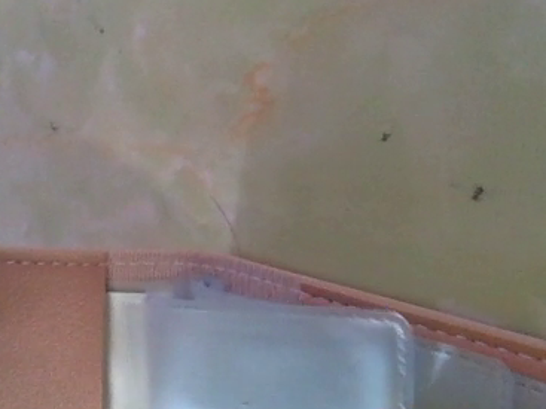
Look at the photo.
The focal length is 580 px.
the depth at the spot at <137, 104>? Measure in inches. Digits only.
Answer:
5.0
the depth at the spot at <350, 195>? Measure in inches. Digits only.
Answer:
3.9
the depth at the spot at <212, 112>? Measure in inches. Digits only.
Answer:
4.5
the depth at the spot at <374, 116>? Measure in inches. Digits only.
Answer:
3.7
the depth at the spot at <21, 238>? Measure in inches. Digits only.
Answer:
6.4
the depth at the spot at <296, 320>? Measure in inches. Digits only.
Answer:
3.9
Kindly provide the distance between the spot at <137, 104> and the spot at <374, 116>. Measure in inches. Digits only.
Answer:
2.2
